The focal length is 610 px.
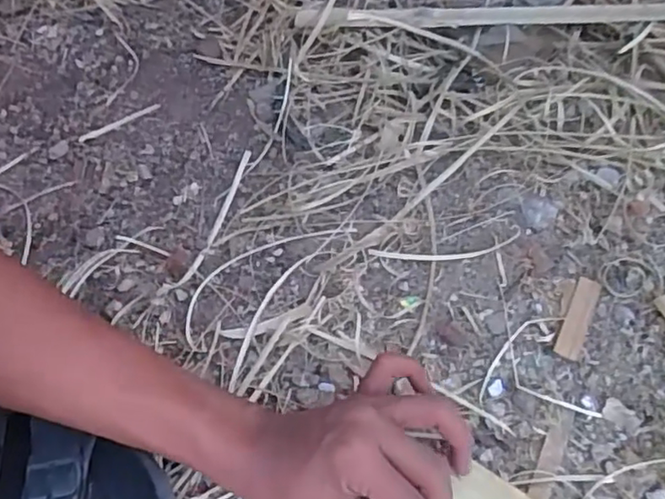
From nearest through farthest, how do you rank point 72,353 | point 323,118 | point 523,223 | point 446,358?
point 72,353 < point 446,358 < point 523,223 < point 323,118

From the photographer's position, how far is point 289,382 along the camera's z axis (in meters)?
0.43

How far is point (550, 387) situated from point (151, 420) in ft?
0.88

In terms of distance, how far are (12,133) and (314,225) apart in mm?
297

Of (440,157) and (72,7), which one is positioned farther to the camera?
(72,7)

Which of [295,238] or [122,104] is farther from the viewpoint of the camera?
[122,104]

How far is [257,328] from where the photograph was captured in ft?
1.50

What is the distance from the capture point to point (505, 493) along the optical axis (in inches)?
14.43

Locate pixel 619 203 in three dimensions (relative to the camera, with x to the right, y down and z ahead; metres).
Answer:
(0.228, -0.037, 0.488)

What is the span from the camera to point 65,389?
0.33 meters

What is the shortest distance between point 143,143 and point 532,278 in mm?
350

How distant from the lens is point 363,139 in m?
0.53

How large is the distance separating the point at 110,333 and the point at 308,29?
1.131 ft

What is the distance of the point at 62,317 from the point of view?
0.33m

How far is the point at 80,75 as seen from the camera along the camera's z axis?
596mm

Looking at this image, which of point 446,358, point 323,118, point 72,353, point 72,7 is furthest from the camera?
point 72,7

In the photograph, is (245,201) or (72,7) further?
(72,7)

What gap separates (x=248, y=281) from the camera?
1.573 ft

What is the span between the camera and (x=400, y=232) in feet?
1.59

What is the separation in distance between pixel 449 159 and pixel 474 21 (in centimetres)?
14.6

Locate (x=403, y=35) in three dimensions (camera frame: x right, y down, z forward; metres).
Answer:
(0.065, -0.194, 0.556)

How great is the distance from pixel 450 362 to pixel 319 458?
0.14 m

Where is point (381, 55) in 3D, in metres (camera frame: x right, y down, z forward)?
(0.044, -0.177, 0.557)
